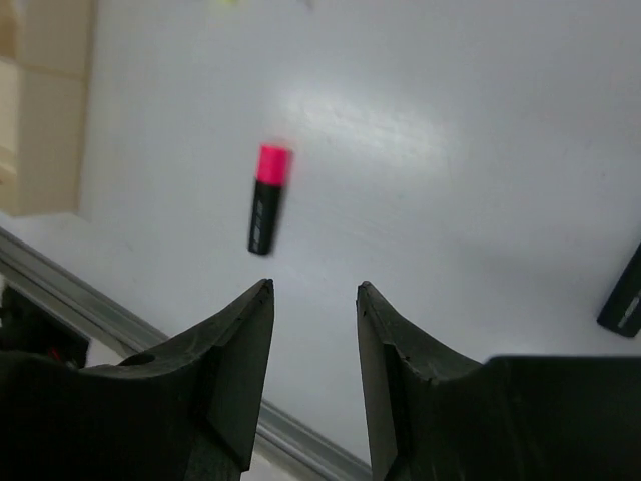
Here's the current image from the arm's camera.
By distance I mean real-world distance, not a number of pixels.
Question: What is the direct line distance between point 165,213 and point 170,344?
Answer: Point 170,344 lies at a distance from point 165,213 of about 0.388 m.

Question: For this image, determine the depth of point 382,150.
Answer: From the lens, point 382,150 is about 0.325 m away.

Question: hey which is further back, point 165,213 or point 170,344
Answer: Seen from the camera, of point 165,213 and point 170,344 the further one is point 165,213.

